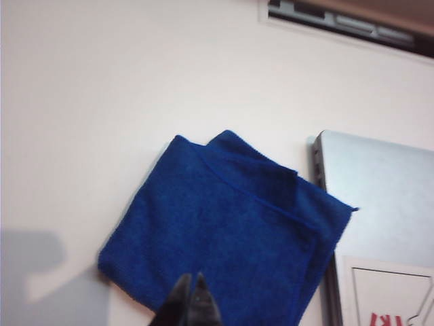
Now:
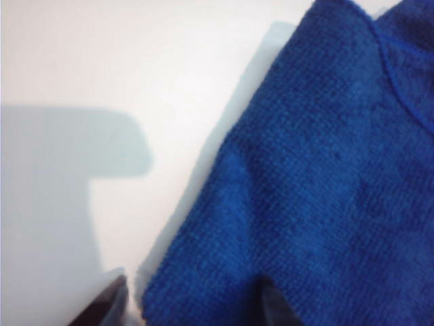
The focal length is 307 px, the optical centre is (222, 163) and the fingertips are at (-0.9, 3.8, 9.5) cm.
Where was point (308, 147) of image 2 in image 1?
[171, 190]
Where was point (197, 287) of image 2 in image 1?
[121, 250]
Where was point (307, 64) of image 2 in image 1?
[168, 160]
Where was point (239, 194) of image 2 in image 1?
[141, 212]
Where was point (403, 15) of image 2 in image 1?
[219, 138]
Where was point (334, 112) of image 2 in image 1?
[181, 177]
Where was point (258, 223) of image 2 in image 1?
[150, 223]
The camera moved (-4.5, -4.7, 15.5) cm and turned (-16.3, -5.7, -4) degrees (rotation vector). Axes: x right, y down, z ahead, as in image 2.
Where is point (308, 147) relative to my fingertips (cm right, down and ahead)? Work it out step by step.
In image 1: (171, 190)
Lens distortion: small
With the camera's turn undone = (171, 190) rotated by (16.3, 5.7, 4) degrees = (203, 99)
Shift in x = 203 - 308 = -105 px
Pixels from centre = 203 - 222 = -19 px
Depth = (focal length · move right - pixels from centre · move ahead) / shift = (307 · (-4.5) - (-19) · 15.5) / (-105) = (-1381.5 - (-294.5)) / (-105) = -1087 / (-105) = 10.4 cm
Right of the camera = (x - centre x) · depth / focal length = (308 - 222) · 10.4 / 307 = 2.9 cm
Down from the camera = (y - centre y) · depth / focal length = (147 - 163) · 10.4 / 307 = -0.5 cm
Offset = (right, down, depth) - fingertips = (2.9, -0.5, 10.4) - (-0.9, 3.8, 9.5) = (3.8, -4.3, 0.9) cm
If I closed now, would that point be between the fingertips? no
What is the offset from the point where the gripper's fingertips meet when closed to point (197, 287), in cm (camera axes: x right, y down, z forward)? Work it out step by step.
In image 1: (121, 250)
Lens distortion: small
With the camera's turn undone = (121, 250) rotated by (16.3, 5.7, 4) degrees = (154, 154)
Shift in y = 154 - 287 = -133 px
Pixels from centre = 154 - 163 = -9 px
Depth = (focal length · move down - pixels from centre · move ahead) / shift = (307 · (-4.7) - (-9) · 15.5) / (-133) = (-1442.9 - (-139.5)) / (-133) = -1303.4 / (-133) = 9.8 cm
Right of the camera = (x - centre x) · depth / focal length = (197 - 222) · 9.8 / 307 = -0.8 cm
Down from the camera = (y - centre y) · depth / focal length = (287 - 163) · 9.8 / 307 = 4.0 cm
Offset = (right, down, depth) - fingertips = (-0.8, 4.0, 9.8) - (-0.9, 3.8, 9.5) = (0.1, 0.2, 0.3) cm
If I closed now, would that point be between the fingertips? yes
